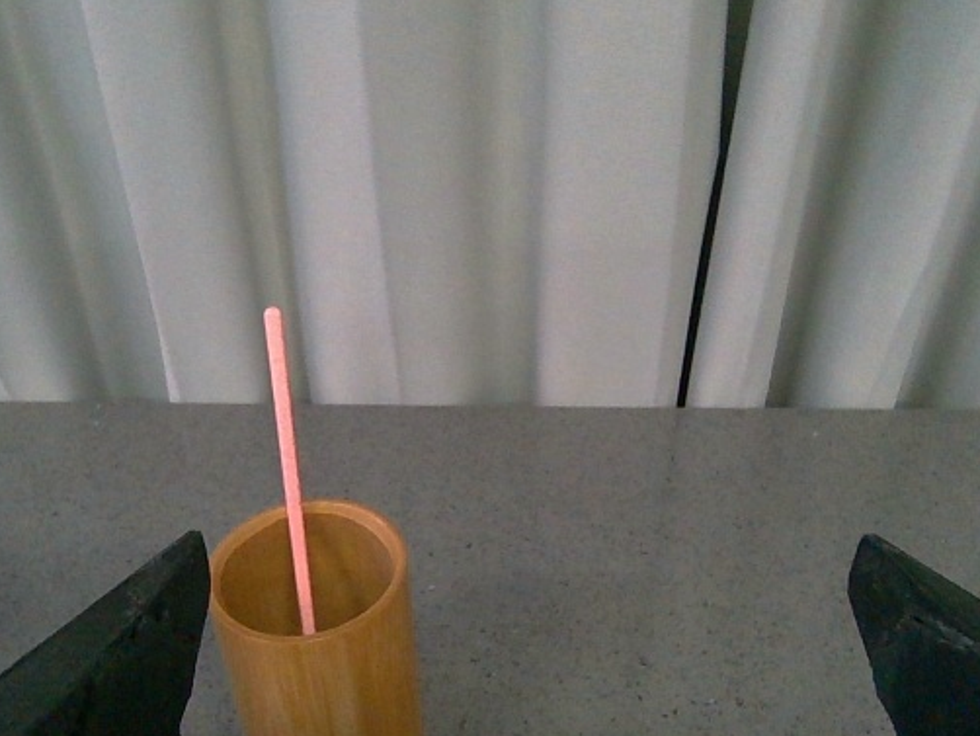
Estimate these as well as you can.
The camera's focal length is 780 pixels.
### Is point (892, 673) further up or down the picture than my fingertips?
down

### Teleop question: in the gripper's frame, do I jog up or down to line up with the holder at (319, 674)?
down

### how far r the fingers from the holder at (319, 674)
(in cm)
21.5 cm

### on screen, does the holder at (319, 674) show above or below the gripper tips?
below

